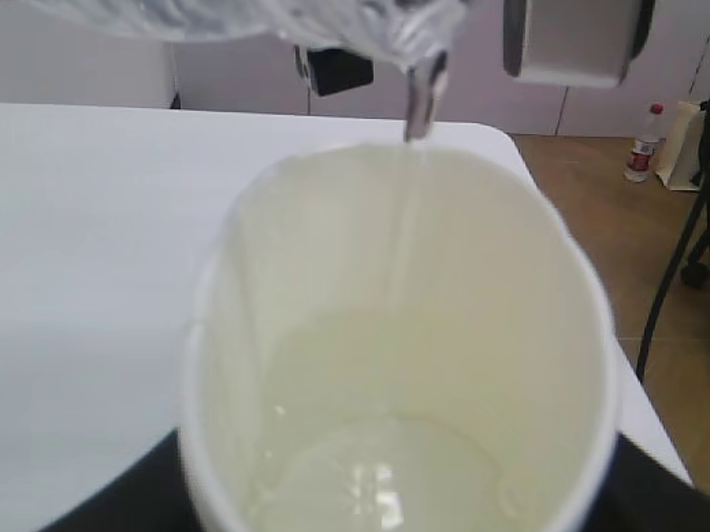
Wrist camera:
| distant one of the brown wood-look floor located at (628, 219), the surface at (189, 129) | the brown wood-look floor located at (628, 219) |
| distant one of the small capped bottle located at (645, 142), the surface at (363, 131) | the small capped bottle located at (645, 142) |
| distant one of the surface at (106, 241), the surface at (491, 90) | the surface at (491, 90) |
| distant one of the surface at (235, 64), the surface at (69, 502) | the surface at (235, 64) |
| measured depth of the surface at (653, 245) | 1.78m |
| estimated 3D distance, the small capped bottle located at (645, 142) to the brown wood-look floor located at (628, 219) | 0.40m |
